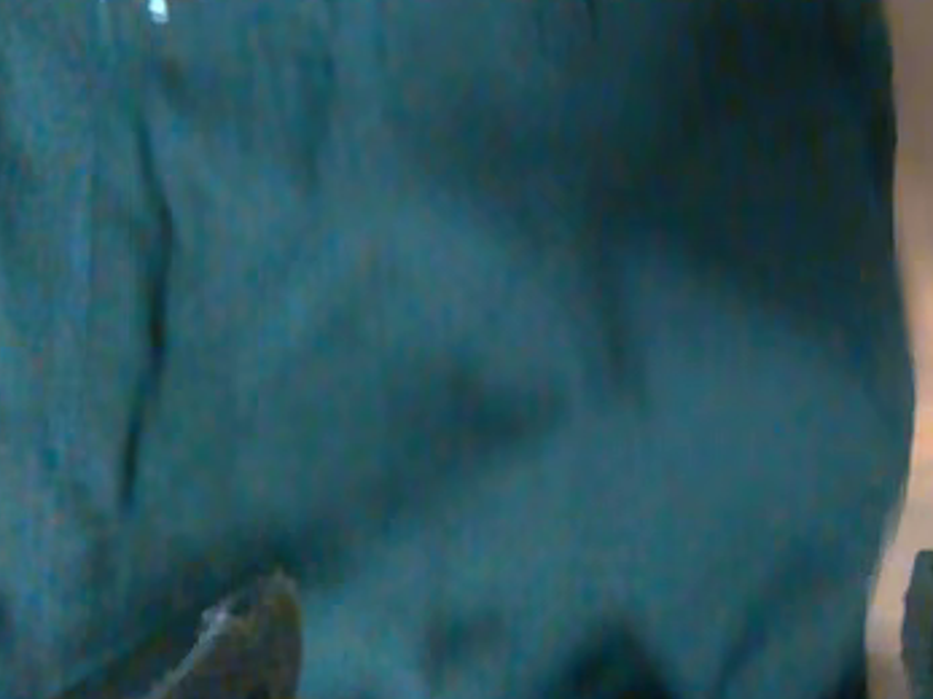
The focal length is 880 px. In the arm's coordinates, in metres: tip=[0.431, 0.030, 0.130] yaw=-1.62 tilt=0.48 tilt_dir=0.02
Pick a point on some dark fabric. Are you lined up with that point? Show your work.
Dark fabric: at (353, 283)
Where the gripper would land: (616, 465)
Error right in the picture: about -0.072 m
Error up in the picture: about 0.048 m
Picture right, in the arm's axes = (cos(yaw), sin(yaw)) = (cos(-1.62), sin(-1.62)) = (-0.049, -0.999)
Picture up, in the arm's axes = (-sin(yaw), cos(yaw)) = (0.999, -0.049)
Move = error right * picture right + error up * picture up = -0.072 * (-0.049, -0.999) + 0.048 * (0.999, -0.049) = (0.051, 0.070) m
Goal = tip + move = (0.431, 0.030) + (0.051, 0.070) = (0.482, 0.100) m
Length of the move = sqrt(0.051^2 + 0.070^2) = 0.087 m
Lined up (within 0.02 m)? 0.087 >= 0.02, so no
